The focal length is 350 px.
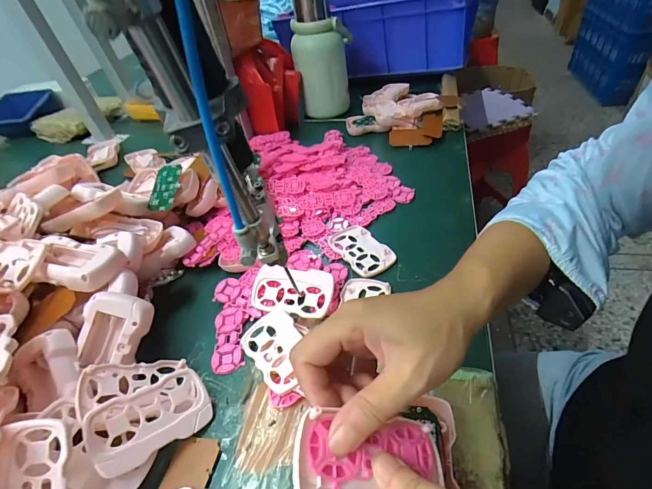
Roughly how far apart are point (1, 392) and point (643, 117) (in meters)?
0.508

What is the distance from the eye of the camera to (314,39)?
64.2cm

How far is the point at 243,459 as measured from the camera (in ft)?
0.936

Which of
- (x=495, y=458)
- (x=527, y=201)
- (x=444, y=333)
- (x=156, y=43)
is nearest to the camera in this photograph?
(x=156, y=43)

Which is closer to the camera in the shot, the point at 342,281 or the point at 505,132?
the point at 342,281

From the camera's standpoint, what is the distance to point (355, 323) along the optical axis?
19.3cm

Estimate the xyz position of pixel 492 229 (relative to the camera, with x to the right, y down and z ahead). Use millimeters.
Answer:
(136, -12, 271)

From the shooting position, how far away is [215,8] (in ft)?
1.768

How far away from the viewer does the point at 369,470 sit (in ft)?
0.579

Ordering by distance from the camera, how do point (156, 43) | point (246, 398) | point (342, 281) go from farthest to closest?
point (342, 281) → point (246, 398) → point (156, 43)

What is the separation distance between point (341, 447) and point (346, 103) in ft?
2.314

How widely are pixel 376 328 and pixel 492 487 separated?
14.8 centimetres

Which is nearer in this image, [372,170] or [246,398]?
[246,398]

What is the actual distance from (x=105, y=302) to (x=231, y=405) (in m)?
0.146

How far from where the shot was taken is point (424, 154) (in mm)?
603

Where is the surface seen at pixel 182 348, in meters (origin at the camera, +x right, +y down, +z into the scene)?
(-0.153, 0.113, 0.384)

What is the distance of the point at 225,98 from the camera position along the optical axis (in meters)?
0.176

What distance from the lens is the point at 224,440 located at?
29.9 centimetres

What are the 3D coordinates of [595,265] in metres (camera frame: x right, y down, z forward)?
(0.212, 0.016, 0.254)

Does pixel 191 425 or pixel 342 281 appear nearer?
pixel 191 425

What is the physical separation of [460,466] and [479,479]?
1.4cm

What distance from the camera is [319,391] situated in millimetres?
193

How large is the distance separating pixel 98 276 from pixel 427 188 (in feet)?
1.409
